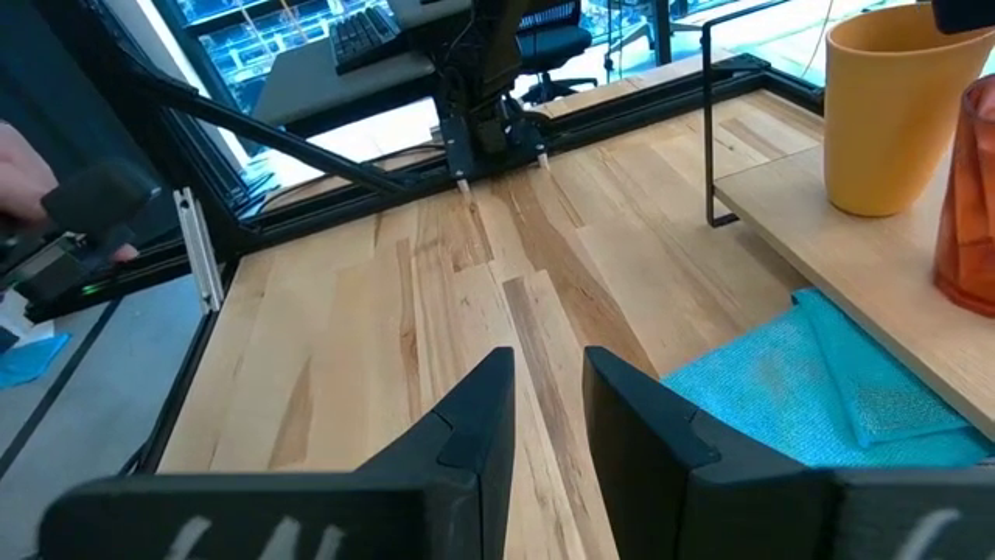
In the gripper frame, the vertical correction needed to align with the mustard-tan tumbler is 70 mm up.
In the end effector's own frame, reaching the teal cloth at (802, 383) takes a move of 173 mm to the right, 114 mm down and 176 mm forward.
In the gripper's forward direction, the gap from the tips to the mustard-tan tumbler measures 221 mm.
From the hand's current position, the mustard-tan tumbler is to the right.
